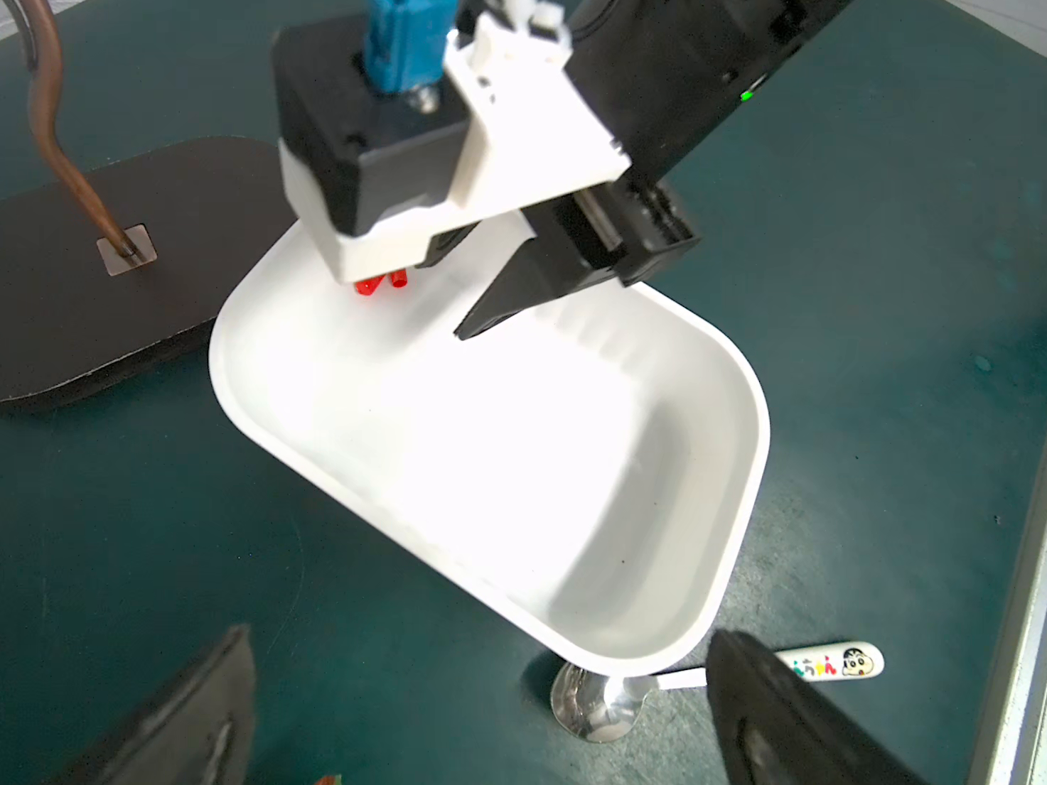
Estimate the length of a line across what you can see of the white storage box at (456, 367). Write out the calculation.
Real size ≈ 24.4 cm
Opposite edges: (277, 243), (734, 559)
Size in pixels = √((734 - 277)² + (559 - 243)²) = 556 px
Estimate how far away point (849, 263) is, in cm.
35.8
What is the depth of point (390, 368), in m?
0.275
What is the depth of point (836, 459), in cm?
29.7
